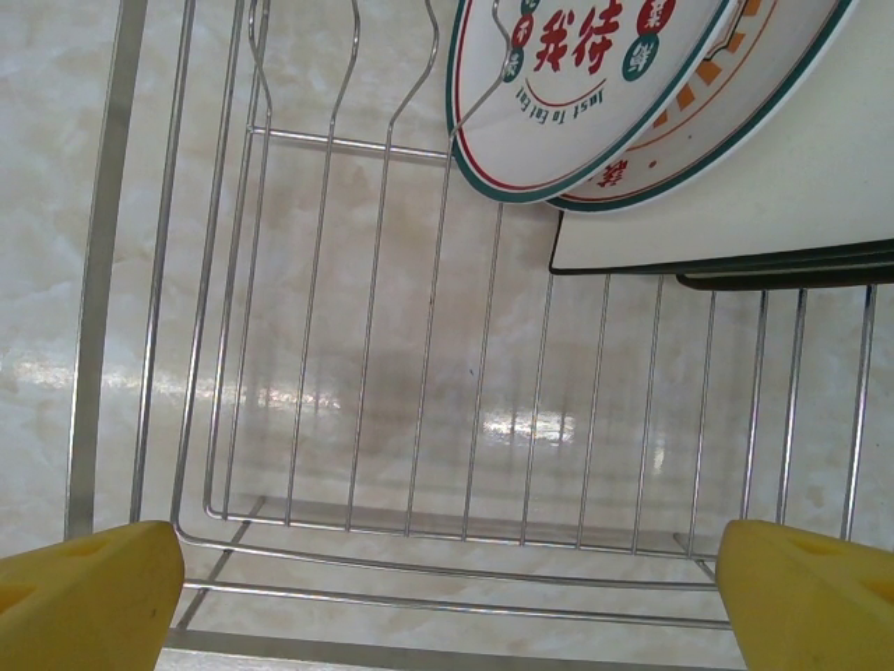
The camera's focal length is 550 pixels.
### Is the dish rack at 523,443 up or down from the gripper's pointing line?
Down

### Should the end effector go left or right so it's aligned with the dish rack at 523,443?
Right

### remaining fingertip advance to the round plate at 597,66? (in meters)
Approximately 0.168 m

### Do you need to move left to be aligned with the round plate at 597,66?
No

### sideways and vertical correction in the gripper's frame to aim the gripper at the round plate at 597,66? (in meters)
0.058 m to the right and 0.076 m up

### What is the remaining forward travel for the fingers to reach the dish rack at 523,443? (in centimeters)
Approximately 18.3 cm

